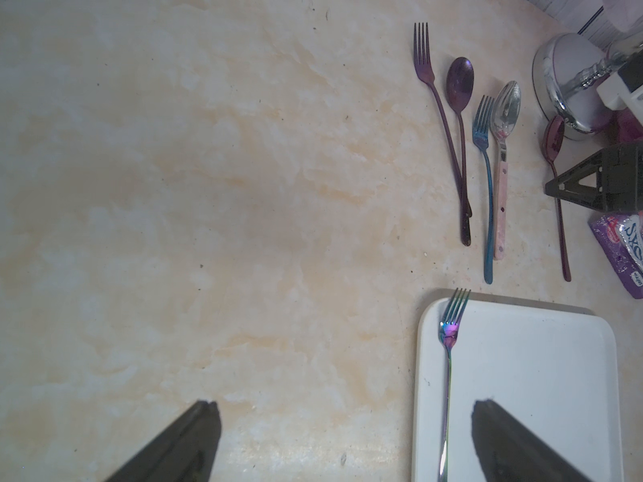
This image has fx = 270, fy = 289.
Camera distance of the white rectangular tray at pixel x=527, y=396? Around 28.9 centimetres
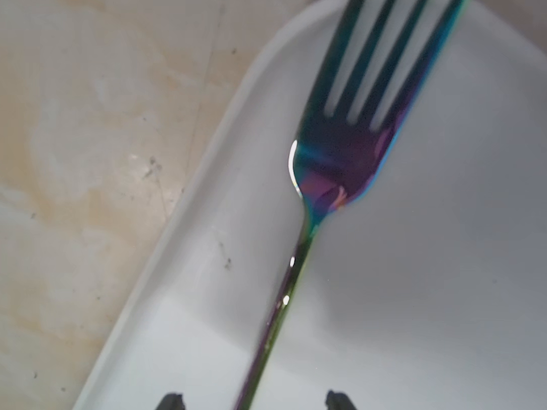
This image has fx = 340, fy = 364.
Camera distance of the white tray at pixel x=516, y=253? Around 9.2 centimetres
